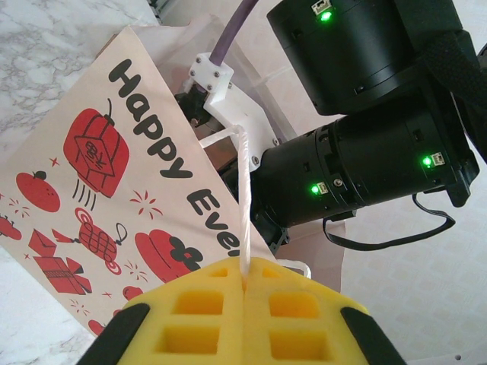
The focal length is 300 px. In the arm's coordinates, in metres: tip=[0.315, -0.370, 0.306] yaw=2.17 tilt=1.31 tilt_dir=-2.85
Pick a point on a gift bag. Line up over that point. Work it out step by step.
Gift bag: pixel (114, 167)
Spot straight below the gripper: left of the picture
Gap right in the picture ≈ -0.022 m (measured in the arm's xy plane; from this camera angle, the point appears right of the landing spot)
Gap up in the picture ≈ 0.080 m
Picture right, in the arm's axes = (cos(yaw), sin(yaw)) = (cos(2.17), sin(2.17)) = (-0.564, 0.826)
Picture up, in the arm's axes = (-sin(yaw), cos(yaw)) = (-0.826, -0.564)
Move = gap right × picture right + gap up × picture up = -0.022 × (-0.564, 0.826) + 0.080 × (-0.826, -0.564) = (-0.054, -0.063) m
Target = tip + move = (0.315, -0.370) + (-0.054, -0.063) = (0.261, -0.433) m
Distance to move = √((-0.054)² + (-0.063)²) = 0.083 m
Lined up before the move (within 0.02 m)? 0.083 ≥ 0.02, so no
